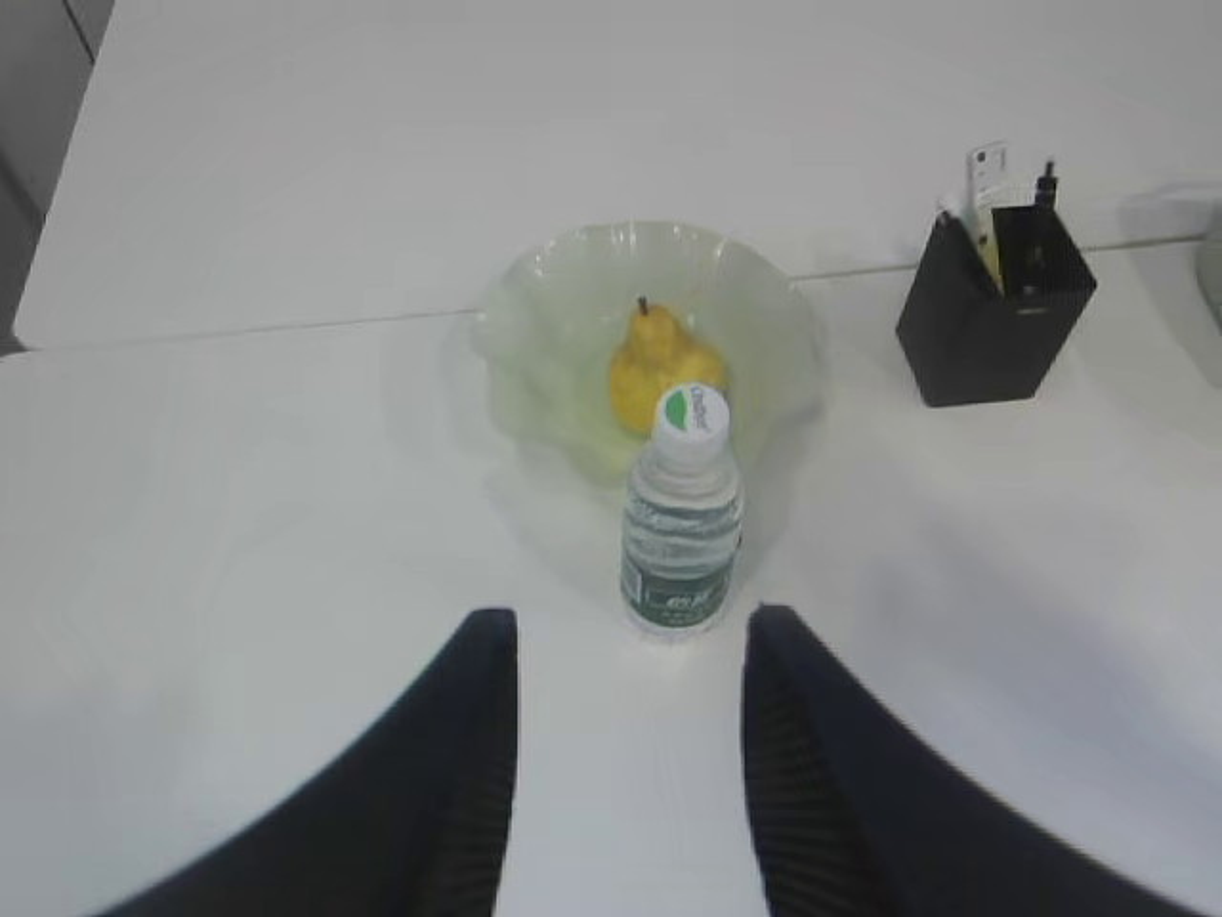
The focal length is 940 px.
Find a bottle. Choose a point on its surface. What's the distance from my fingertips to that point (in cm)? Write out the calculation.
Where the fingertips would meet: at (630, 675), depth ≈ 12.0 cm
Bottle: at (684, 486), depth ≈ 40.7 cm
Forward = object depth - fingertip depth = 40.7 - 12.0 = 28.7 cm
Right of the fingertips ≈ 2.9 cm
Down from the fingertips ≈ -0.6 cm
Straight-line distance = sqrt(forward^2 + right^2 + down^2) = sqrt(28.7^2 + 2.9^2 + (-0.6)^2) = 28.9 cm
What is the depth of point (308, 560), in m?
0.55
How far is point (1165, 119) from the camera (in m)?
0.80
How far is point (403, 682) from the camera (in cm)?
50.5
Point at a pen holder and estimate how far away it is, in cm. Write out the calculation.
Pixel: (978, 342)
Edges: (902, 313), (1088, 296)
Size in the image = sqrt((1088 - 902)^2 + (313 - 296)^2) = 187 px
Real size ≈ 11.8 cm
Depth = focal length * real size / size in the image = 940 * 11.8 / 187 = 59.3 cm
